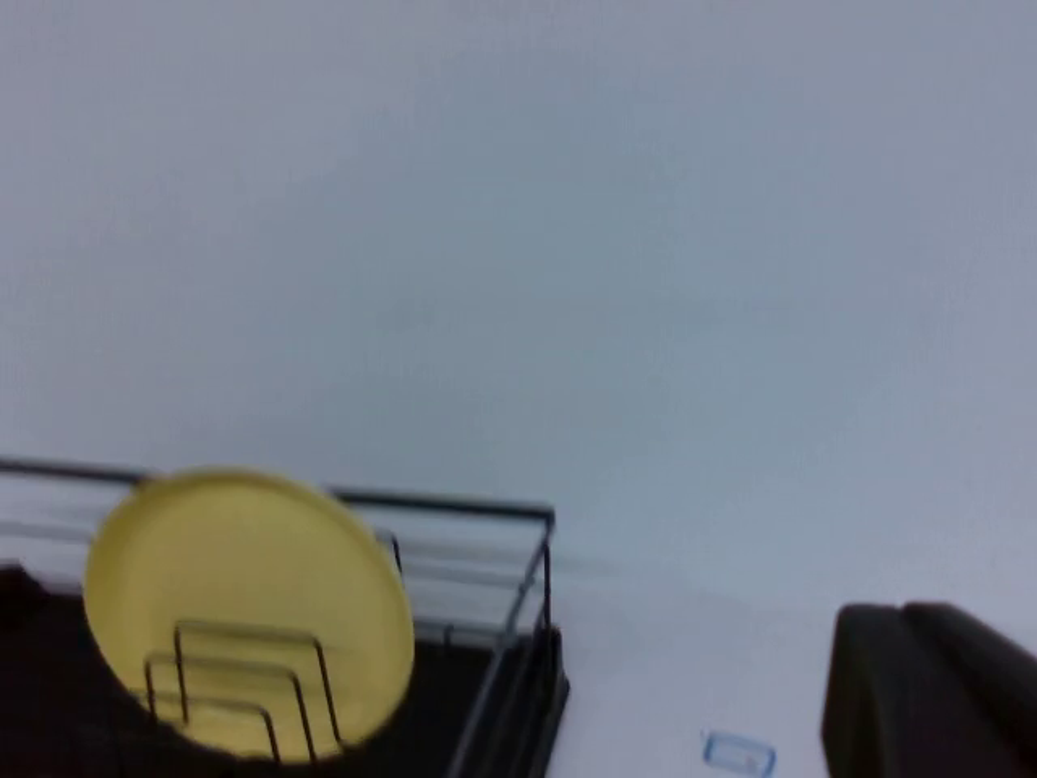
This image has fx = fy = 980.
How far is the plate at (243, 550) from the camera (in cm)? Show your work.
True size ≈ 18.3 cm
Edge pixels: (85, 577), (414, 650)
Size in the image = sqrt((414 - 85)^2 + (650 - 577)^2) = 337 px
Depth = focal length * true size / size in the image = 980 * 18.3 / 337 = 53.2 cm
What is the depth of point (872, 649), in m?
0.10
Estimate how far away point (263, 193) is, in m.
0.63
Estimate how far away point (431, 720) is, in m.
0.57
